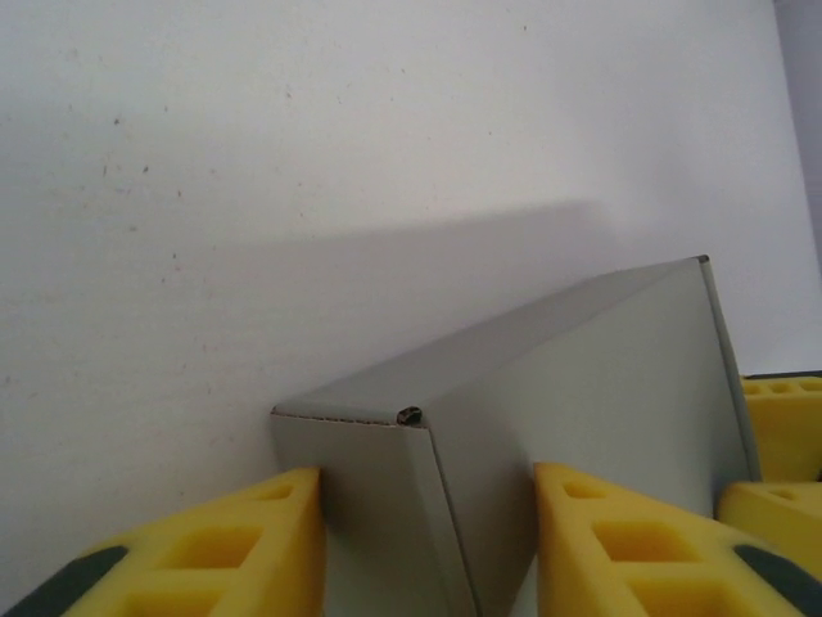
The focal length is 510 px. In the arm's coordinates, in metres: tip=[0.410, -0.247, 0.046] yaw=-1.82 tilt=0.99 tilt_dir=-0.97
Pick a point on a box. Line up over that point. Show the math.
Box: pixel (579, 387)
Going straight down, the gripper lands at: (417, 495)
Gap right in the image ≈ 0.039 m
Gap up in the image ≈ 0.020 m
Image right, in the arm's axes = (cos(yaw), sin(yaw)) = (cos(-1.82), sin(-1.82)) = (-0.247, -0.969)
Image up, in the arm's axes = (-sin(yaw), cos(yaw)) = (0.969, -0.247)
Move = gap right · image right + gap up · image up = 0.039 · (-0.247, -0.969) + 0.020 · (0.969, -0.247) = (0.010, -0.043) m
Target = tip + move = (0.410, -0.247) + (0.010, -0.043) = (0.420, -0.290) m
Length of the move = √(0.010² + (-0.043)²) = 0.044 m
Already lined up (within 0.02 m)? 0.044 ≥ 0.02, so no
